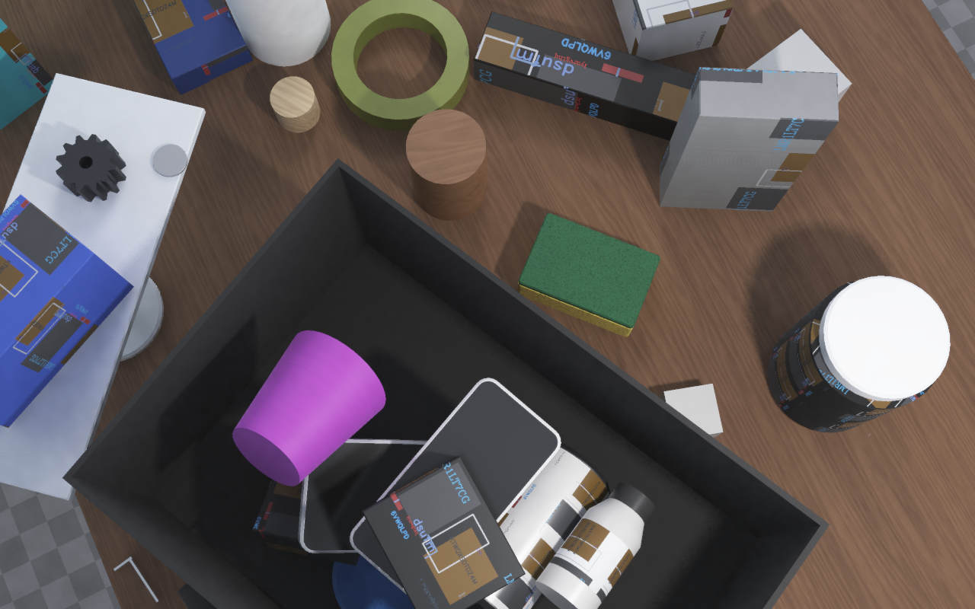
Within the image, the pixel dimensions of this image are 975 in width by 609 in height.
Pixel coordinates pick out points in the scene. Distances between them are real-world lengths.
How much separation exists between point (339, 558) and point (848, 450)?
387 millimetres

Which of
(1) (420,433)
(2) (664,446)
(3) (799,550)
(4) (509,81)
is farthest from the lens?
(4) (509,81)

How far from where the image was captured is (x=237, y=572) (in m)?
0.803

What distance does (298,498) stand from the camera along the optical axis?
78.1 centimetres

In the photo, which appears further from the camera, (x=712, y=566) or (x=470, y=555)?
(x=712, y=566)

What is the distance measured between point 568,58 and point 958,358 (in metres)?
0.381

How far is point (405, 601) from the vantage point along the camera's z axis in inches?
31.91

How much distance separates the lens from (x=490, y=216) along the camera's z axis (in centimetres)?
89.0

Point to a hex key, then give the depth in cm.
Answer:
(139, 574), 82.0 cm

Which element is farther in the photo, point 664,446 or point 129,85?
point 129,85

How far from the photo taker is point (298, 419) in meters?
0.681

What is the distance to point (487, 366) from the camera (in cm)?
85.7

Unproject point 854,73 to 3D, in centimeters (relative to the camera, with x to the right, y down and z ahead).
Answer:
(30.2, -19.1, 91.9)

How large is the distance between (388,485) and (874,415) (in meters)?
0.333

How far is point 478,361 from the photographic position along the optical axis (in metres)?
0.858

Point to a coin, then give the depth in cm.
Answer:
[170,161], 78.3 cm

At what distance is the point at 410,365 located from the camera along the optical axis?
0.858m

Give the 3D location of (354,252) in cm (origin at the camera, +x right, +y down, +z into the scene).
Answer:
(-10.4, -4.1, 86.9)

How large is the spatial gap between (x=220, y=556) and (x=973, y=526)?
1.827 feet
